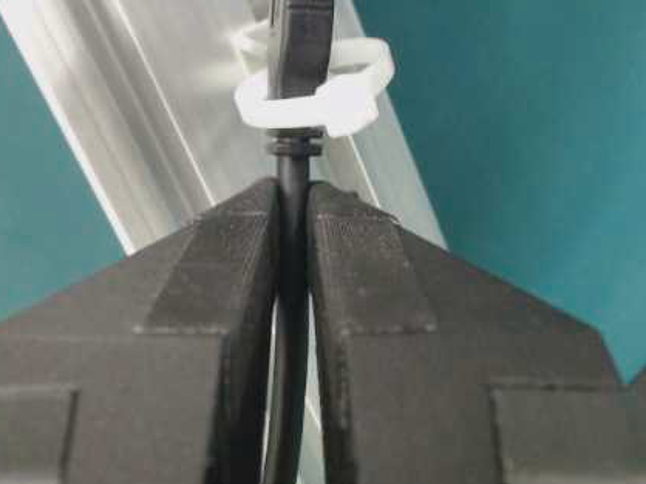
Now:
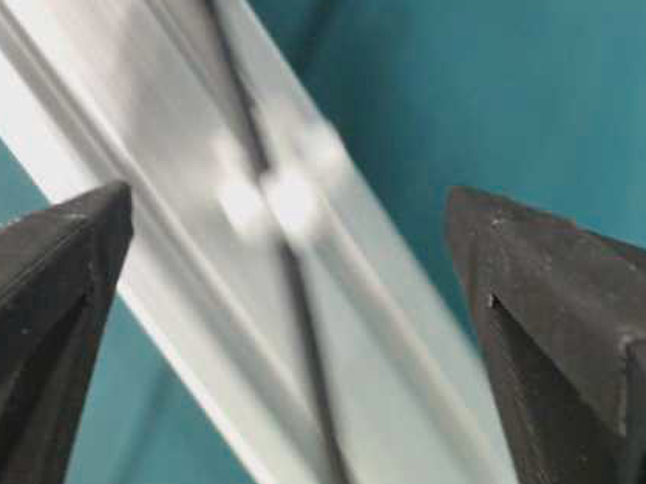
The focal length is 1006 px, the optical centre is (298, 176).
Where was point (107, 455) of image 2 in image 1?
hidden
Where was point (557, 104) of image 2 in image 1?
[616, 14]
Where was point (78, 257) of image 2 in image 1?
on the gripper
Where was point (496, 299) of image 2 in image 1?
on the gripper
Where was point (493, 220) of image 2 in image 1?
on the gripper
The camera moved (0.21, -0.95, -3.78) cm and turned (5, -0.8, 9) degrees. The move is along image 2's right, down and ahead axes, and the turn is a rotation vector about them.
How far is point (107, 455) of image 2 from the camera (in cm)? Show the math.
In image 1: hidden, so can't triangulate
Estimated depth ≈ 25.9 cm
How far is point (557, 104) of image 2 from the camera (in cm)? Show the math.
In image 1: (616, 14)
Lens distortion: small
Corrected for the turn = (616, 14) rotated by (-5, 0.8, -9) degrees = (605, 54)
Shift in y = 54 - 104 = -50 px
Pixels from centre = 54 - 176 = -122 px
Depth = (focal length · move down - pixels from centre · move ahead) / shift = (1006 · (-0.95) - (-122) · (-3.78)) / (-50) = (-955.7 - 461.16) / (-50) = -1416.86 / (-50) = 28.3 cm
